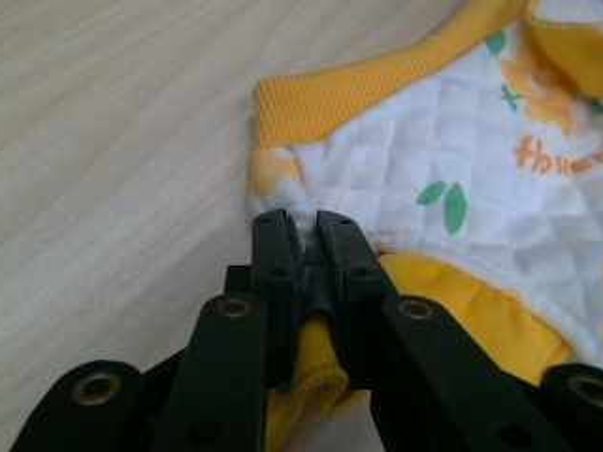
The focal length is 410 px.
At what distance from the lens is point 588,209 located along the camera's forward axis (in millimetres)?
124

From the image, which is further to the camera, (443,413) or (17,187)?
(17,187)

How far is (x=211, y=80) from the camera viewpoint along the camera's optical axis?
131 millimetres

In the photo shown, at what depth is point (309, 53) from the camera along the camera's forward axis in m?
0.141

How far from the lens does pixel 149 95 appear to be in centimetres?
12.5

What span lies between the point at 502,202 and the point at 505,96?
1.53 inches

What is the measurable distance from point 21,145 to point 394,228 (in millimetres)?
108

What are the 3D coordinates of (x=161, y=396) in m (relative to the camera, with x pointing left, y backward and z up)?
(0.022, -0.062, -0.027)

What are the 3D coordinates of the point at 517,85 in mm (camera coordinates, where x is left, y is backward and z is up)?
(-71, -140, 46)

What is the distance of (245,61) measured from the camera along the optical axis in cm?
13.5

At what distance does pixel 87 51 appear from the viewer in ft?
0.412

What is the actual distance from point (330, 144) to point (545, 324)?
0.070 m

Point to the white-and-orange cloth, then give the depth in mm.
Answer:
(368,187), 111 mm

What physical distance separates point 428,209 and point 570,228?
4.3 centimetres

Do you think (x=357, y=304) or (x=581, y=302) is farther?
(x=581, y=302)

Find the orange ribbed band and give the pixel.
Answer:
(358, 89)

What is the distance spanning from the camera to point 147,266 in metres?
0.109

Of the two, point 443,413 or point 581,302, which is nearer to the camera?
point 443,413

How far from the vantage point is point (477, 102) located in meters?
0.133
